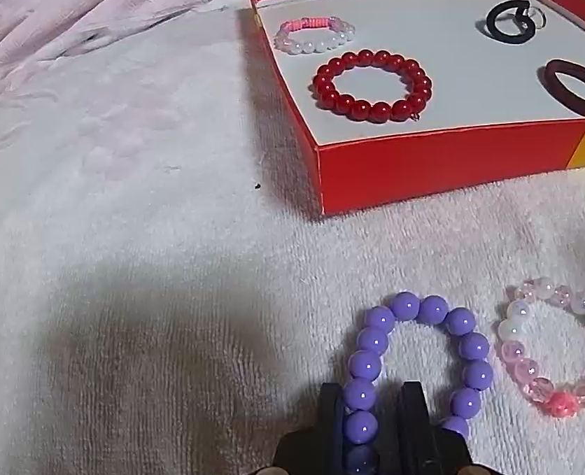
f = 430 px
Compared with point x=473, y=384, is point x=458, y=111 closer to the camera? no
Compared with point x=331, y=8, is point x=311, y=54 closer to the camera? yes
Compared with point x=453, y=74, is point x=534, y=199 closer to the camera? yes
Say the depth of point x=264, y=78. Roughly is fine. Roughly 0.24 meters from the viewpoint.
